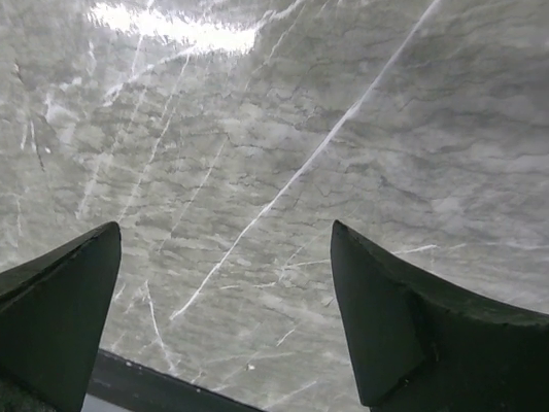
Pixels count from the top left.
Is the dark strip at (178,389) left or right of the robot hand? left
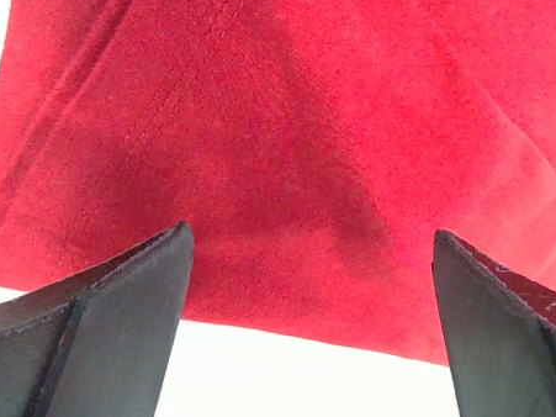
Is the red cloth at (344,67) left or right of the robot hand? right
